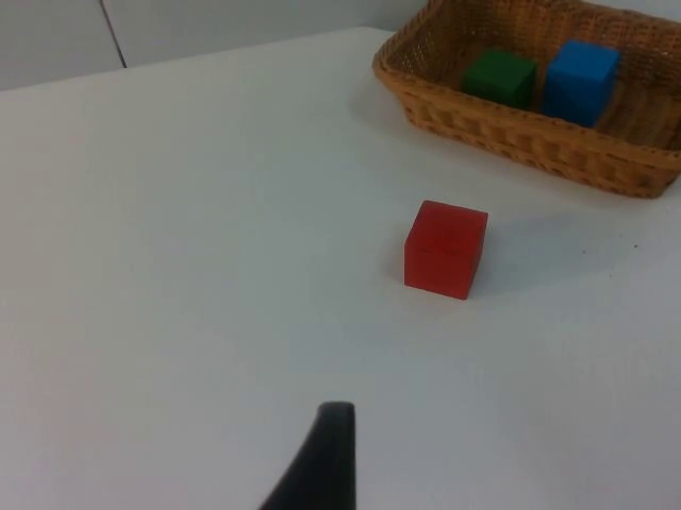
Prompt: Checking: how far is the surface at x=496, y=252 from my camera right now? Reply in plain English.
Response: The depth is 522mm.

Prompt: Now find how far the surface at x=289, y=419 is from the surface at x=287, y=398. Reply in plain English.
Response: It's about 15mm.

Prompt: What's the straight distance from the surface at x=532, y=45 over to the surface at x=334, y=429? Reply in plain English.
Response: ~646mm

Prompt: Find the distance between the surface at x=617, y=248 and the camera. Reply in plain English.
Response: About 516mm.

